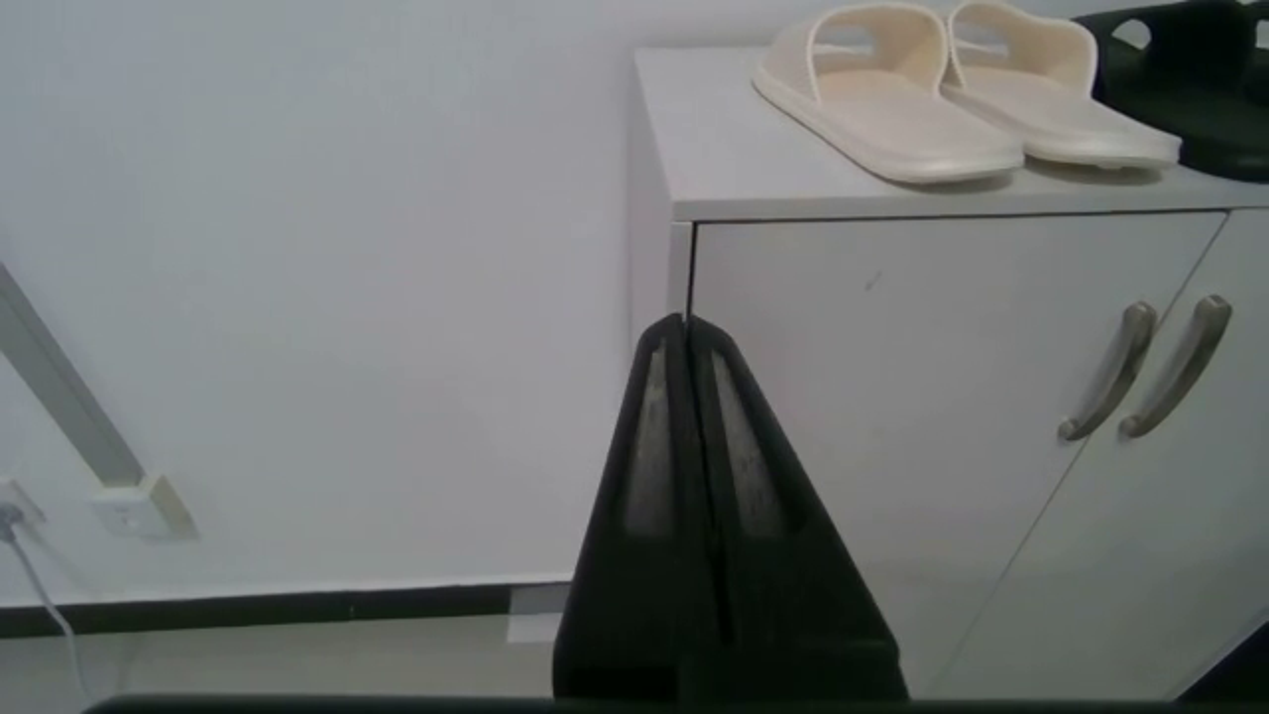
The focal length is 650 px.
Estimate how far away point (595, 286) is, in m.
0.498
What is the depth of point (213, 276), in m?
0.472
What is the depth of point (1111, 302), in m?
0.274
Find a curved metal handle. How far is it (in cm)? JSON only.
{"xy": [1214, 310], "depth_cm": 26.8}
